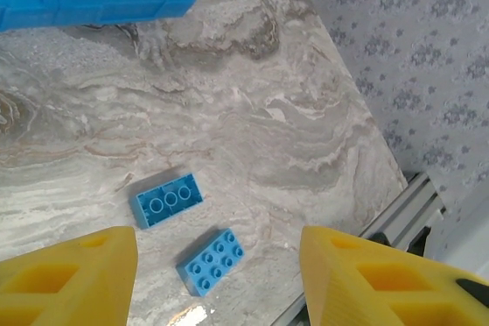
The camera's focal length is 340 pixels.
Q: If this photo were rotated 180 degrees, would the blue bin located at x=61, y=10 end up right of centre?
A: yes
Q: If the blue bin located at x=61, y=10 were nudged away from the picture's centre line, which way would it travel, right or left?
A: left
